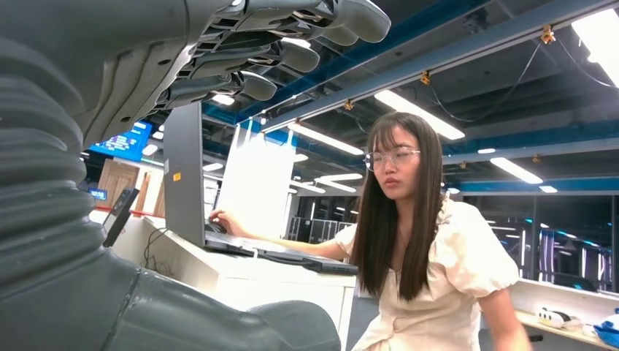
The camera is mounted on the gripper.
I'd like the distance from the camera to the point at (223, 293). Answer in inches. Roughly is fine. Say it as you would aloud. Fourteen inches
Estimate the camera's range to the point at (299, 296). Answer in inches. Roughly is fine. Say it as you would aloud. Sixteen inches
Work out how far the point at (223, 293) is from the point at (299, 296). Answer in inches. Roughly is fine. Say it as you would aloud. Four inches
